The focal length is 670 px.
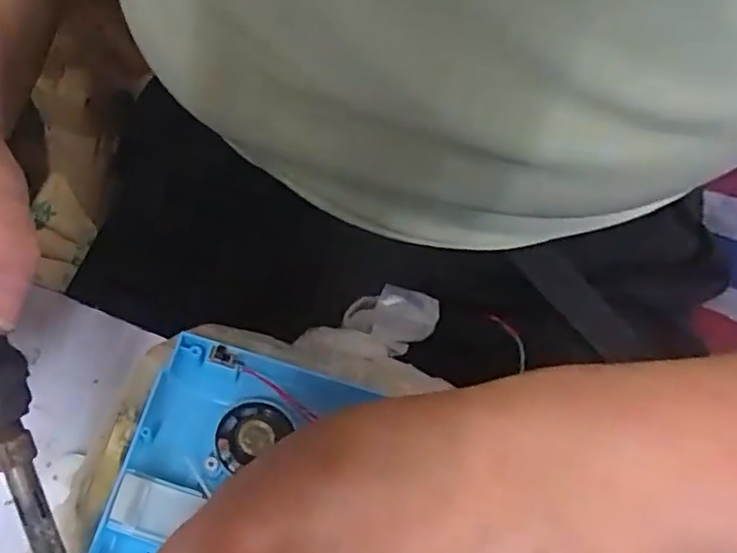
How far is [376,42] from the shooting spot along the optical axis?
0.221 metres

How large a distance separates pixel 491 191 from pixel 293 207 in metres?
0.155

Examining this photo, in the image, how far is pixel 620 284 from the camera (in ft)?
1.340

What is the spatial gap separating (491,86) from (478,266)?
0.559 ft

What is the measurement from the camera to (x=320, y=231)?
39.6 centimetres

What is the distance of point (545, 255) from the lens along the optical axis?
1.259ft

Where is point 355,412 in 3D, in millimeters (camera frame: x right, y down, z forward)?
(-5, 36, 178)

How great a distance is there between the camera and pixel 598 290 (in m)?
0.399

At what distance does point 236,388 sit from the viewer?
0.781ft

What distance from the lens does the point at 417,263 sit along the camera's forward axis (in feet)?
1.295

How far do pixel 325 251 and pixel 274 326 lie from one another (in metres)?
0.053

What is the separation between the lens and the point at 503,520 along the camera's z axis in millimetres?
159

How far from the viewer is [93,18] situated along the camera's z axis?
52.2 cm

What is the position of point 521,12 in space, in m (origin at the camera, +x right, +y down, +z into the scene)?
(0.040, -0.075, 0.211)

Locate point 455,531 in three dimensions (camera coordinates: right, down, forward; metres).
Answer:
(0.017, 0.056, 0.152)

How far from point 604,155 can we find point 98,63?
46.6 centimetres
